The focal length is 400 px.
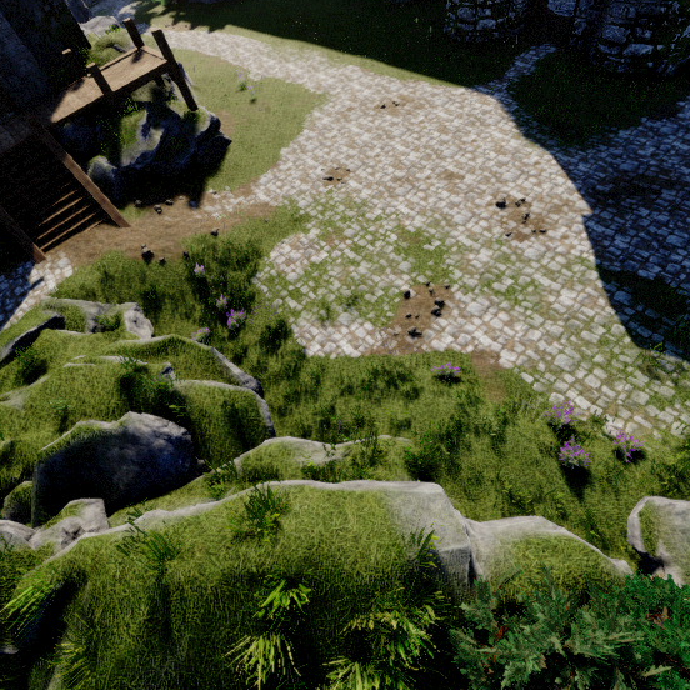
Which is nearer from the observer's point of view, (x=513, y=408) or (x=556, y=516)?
(x=556, y=516)

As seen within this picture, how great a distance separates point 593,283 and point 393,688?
11.1 metres

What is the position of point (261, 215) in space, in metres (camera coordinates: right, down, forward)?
(-3.42, -5.28, 16.22)

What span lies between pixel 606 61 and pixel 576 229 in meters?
10.8

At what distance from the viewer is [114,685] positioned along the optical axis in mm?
5350

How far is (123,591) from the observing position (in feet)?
18.9

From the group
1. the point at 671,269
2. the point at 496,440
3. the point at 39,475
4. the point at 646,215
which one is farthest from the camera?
the point at 646,215

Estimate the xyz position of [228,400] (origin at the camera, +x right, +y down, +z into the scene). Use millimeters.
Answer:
(-2993, 1423, 10107)

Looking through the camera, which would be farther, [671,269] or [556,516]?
[671,269]

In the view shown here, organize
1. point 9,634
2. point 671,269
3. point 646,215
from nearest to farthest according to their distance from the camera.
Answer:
point 9,634
point 671,269
point 646,215

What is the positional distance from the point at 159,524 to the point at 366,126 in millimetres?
17963

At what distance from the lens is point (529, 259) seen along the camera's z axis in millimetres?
12682

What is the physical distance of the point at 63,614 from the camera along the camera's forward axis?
6162 millimetres

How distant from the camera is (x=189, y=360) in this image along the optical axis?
10778 millimetres

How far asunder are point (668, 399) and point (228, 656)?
34.8ft

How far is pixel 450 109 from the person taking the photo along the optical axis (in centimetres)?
1793

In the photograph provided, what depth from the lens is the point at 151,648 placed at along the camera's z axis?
548 centimetres

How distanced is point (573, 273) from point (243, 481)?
10919 millimetres

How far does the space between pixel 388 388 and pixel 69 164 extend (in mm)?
14574

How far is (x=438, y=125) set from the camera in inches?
684

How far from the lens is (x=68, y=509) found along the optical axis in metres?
7.60

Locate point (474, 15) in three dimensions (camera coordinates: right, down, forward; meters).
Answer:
(6.53, -16.71, 20.50)

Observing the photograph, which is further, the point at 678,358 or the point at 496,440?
the point at 678,358
